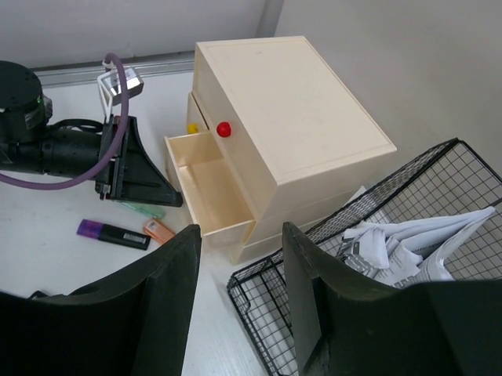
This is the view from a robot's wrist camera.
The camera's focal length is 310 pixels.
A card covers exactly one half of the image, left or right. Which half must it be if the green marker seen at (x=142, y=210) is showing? right
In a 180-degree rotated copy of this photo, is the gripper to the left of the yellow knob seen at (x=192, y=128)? yes
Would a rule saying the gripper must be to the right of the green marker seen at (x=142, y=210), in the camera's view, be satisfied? yes
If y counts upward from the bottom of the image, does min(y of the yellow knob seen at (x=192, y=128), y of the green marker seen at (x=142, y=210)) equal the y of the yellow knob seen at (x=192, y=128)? no
